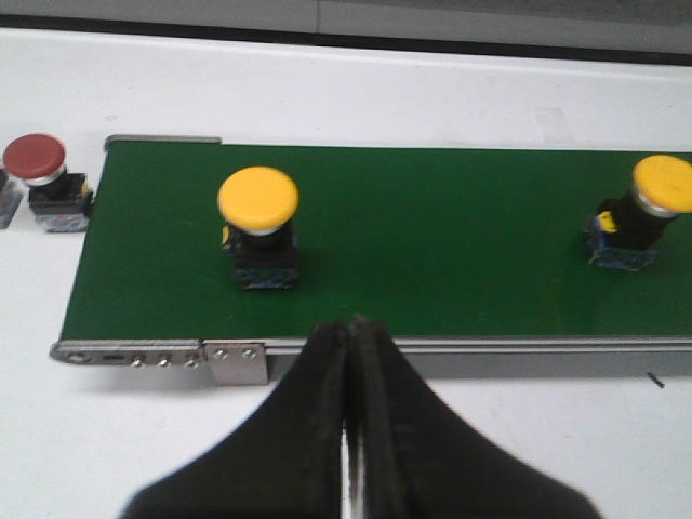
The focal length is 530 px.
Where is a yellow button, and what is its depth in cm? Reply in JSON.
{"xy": [257, 197], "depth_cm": 26.7}
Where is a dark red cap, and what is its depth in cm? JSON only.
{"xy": [35, 156], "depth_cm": 35.0}
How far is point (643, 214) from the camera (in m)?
0.308
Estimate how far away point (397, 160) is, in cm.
37.8
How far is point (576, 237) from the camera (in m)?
0.352
